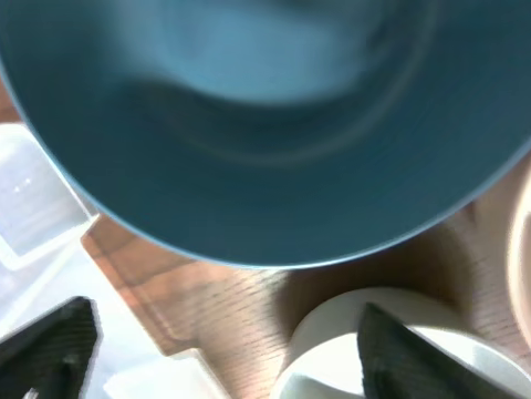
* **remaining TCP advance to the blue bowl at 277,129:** 95 millimeters.
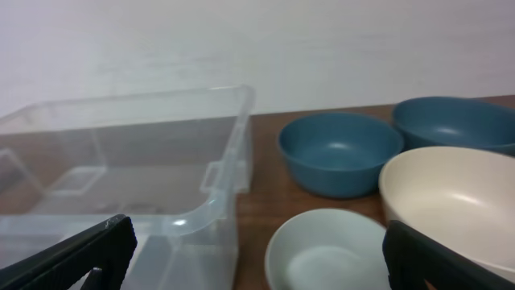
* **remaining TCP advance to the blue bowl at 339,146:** 329 millimeters.
